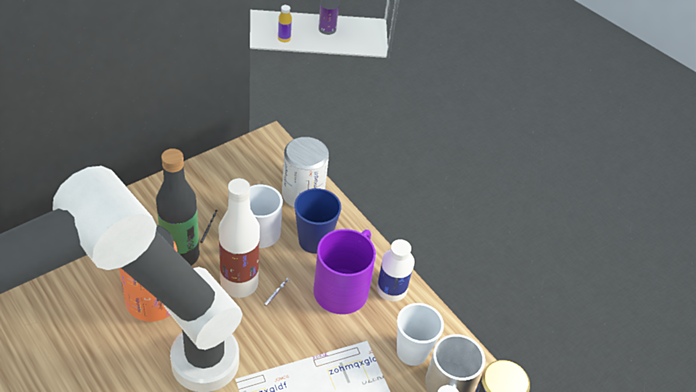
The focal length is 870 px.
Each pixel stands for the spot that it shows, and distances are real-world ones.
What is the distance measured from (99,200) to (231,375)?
1.511 ft

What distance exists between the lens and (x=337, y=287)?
1321 millimetres

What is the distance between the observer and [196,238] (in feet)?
4.510

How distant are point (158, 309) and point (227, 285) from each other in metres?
0.115

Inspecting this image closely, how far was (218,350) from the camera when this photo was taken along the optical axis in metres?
1.235

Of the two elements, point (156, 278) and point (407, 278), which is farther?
point (407, 278)

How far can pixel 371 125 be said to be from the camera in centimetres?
295.7

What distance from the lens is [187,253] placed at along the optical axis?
137.9cm

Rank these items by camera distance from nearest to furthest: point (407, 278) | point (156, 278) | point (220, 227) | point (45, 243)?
point (45, 243) → point (156, 278) → point (220, 227) → point (407, 278)

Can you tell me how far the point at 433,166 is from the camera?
2.858 metres

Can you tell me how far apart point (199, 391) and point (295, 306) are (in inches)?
8.10

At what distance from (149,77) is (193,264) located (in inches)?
13.77

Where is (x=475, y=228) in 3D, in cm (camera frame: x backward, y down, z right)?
(-270.3, 10.0, 39.5)

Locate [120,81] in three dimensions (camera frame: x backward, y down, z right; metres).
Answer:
(-1.488, -0.195, -0.388)

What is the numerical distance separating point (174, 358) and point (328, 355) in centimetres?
23.0

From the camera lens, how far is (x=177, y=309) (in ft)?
3.629

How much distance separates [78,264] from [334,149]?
1.548 metres

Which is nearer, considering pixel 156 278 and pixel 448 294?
pixel 156 278

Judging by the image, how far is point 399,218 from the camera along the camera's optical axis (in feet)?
8.864

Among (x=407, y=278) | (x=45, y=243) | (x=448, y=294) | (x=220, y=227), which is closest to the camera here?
(x=45, y=243)

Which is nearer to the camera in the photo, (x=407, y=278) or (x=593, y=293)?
(x=407, y=278)

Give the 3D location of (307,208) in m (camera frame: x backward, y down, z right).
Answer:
(-1.440, 0.021, -0.067)

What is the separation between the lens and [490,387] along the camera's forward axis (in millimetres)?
1176
